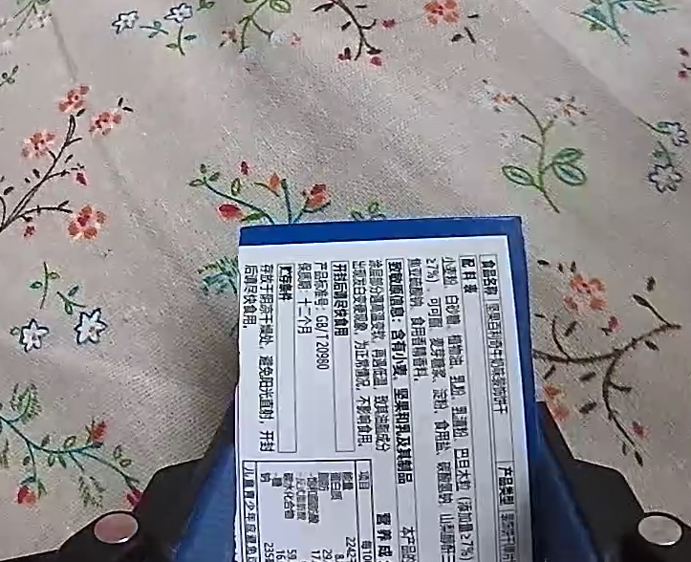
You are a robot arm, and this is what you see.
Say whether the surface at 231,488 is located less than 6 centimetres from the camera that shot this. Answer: No.
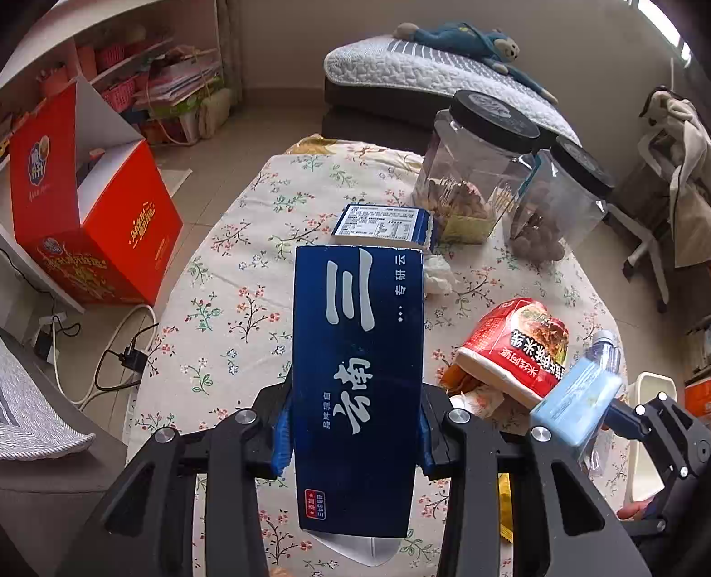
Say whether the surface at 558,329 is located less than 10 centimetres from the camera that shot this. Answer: No.
